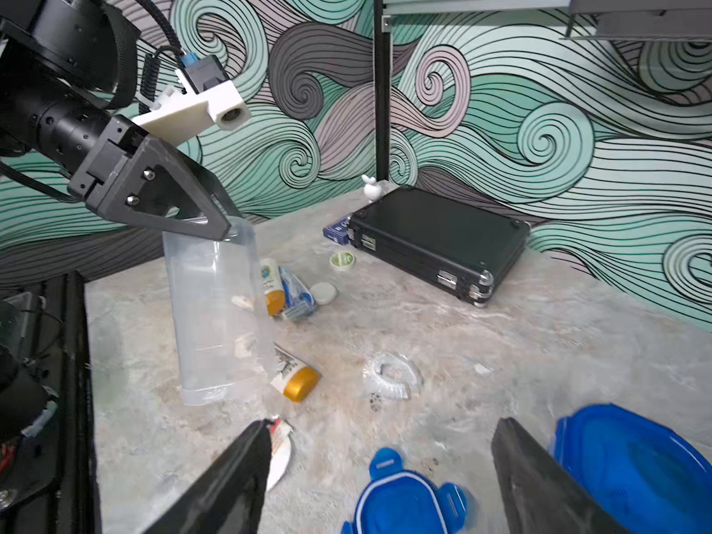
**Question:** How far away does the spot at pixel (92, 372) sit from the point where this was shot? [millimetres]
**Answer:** 428 millimetres.

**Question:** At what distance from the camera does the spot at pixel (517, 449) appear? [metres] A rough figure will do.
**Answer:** 0.08 metres.

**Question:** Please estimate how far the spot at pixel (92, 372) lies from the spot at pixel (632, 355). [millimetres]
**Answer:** 751 millimetres.

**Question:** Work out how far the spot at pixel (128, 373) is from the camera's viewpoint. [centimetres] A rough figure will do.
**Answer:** 42 centimetres.

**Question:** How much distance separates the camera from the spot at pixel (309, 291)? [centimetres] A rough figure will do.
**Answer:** 53 centimetres.

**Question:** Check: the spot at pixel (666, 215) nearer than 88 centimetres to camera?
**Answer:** Yes.

